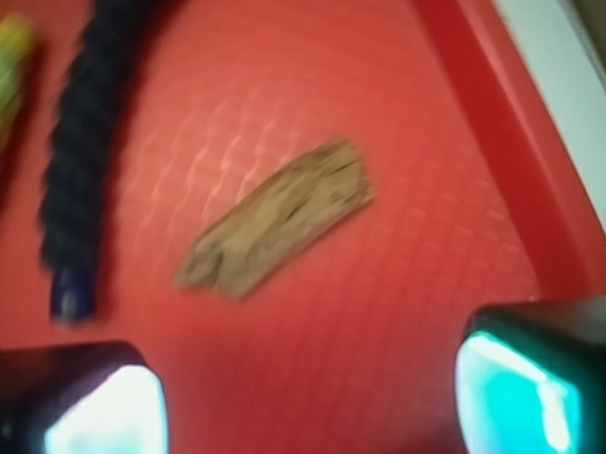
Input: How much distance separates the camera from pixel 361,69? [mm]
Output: 129 millimetres
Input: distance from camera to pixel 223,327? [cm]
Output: 12.4 centimetres
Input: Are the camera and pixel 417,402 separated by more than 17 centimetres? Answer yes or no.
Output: no
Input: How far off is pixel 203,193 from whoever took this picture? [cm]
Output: 12.5 centimetres
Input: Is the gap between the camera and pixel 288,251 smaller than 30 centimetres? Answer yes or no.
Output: yes
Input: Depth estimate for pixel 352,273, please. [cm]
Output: 12.6 centimetres
